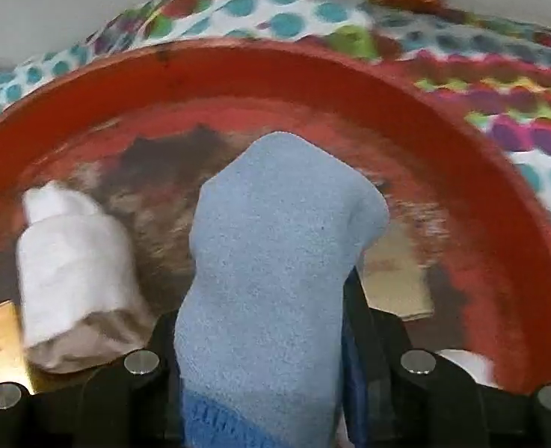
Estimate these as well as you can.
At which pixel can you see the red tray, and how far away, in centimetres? (510, 221), 20.5 cm
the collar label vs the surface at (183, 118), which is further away can't see any collar label
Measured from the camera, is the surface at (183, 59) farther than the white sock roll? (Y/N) Y
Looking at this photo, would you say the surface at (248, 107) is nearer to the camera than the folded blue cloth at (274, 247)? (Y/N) N
